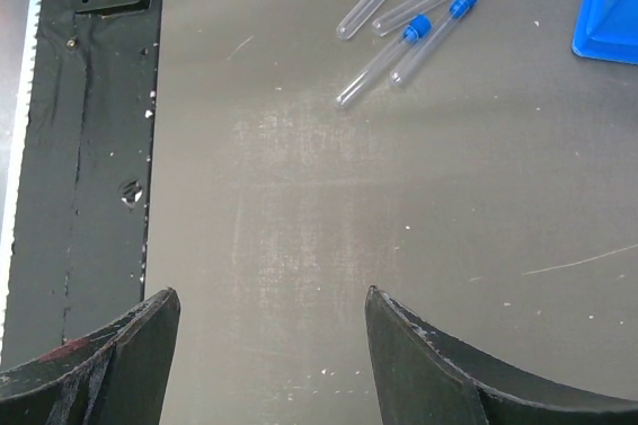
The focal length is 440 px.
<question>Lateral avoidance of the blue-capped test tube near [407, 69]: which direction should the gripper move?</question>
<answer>Left.</answer>
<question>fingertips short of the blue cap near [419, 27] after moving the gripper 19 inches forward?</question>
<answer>No.</answer>
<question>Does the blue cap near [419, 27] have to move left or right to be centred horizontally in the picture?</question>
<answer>Left.</answer>
